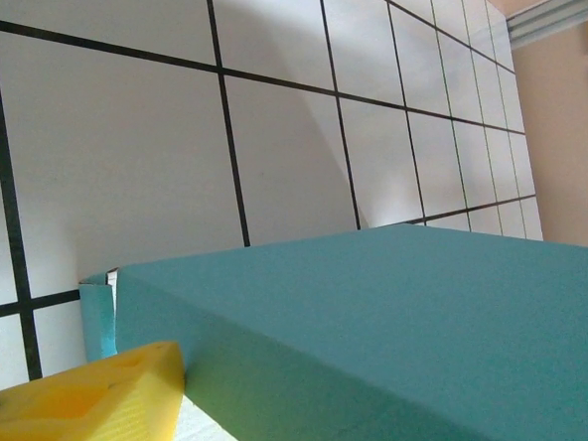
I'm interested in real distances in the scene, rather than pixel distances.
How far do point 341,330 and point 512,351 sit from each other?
34 millimetres

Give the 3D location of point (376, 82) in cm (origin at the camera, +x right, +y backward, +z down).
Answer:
(6.8, -32.0, -11.2)

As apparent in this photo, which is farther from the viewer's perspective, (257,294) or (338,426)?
(257,294)

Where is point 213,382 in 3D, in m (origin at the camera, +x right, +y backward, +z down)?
(-0.019, -0.092, 0.038)

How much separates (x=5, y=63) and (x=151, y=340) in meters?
0.11

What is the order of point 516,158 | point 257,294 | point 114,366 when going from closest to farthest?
point 114,366, point 257,294, point 516,158

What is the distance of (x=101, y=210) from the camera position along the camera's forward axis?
156 millimetres

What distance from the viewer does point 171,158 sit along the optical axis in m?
0.18

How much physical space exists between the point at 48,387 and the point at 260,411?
0.04 m

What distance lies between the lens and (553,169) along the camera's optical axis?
641mm

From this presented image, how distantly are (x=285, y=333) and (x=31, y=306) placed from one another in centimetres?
10.4

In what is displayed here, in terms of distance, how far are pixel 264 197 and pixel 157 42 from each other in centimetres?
9.3

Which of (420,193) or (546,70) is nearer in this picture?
(420,193)

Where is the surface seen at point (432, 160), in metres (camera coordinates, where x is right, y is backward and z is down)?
(0.132, -0.374, -0.057)

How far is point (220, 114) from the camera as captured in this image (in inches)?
8.03

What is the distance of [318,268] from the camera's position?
13.8 cm

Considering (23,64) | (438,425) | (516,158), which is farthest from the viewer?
(516,158)

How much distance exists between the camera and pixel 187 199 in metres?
0.18

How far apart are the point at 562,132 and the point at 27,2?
0.72 meters

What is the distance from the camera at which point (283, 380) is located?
7.8 cm

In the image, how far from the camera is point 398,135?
33.3 centimetres

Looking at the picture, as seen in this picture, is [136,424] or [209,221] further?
[209,221]

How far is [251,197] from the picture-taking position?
212 millimetres
